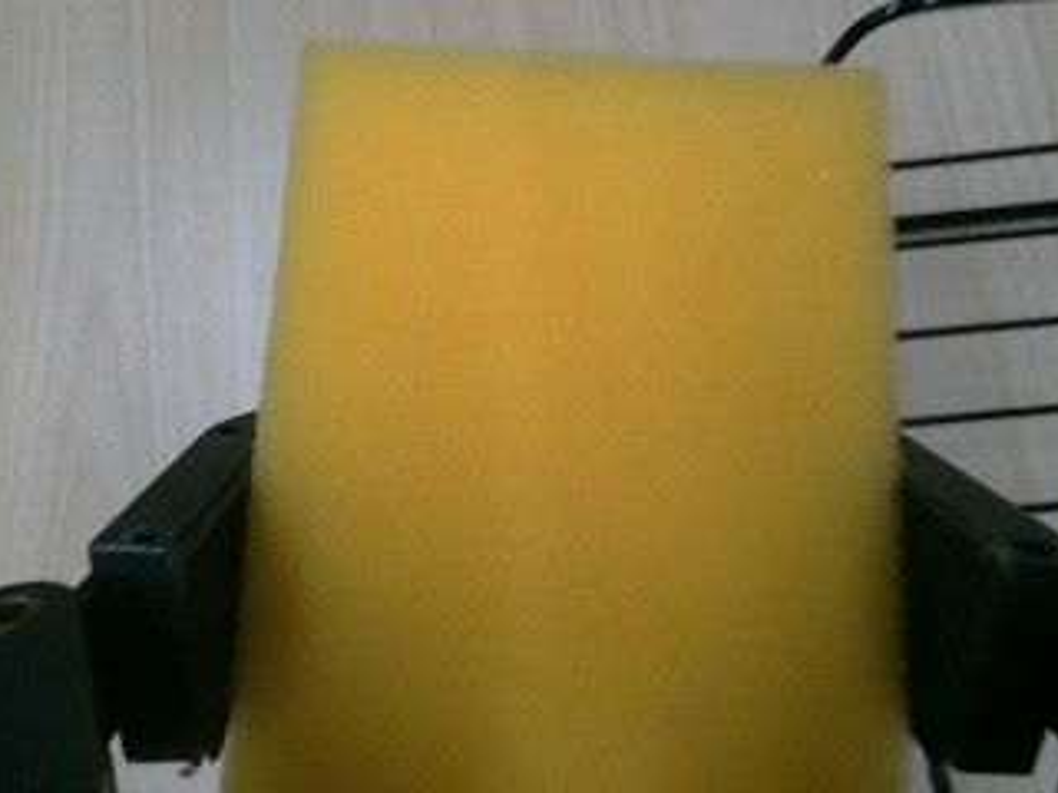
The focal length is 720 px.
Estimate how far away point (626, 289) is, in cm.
6.7
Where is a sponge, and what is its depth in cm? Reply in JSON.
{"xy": [570, 431], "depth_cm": 6.6}
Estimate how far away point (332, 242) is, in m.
0.070
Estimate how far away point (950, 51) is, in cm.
18.8
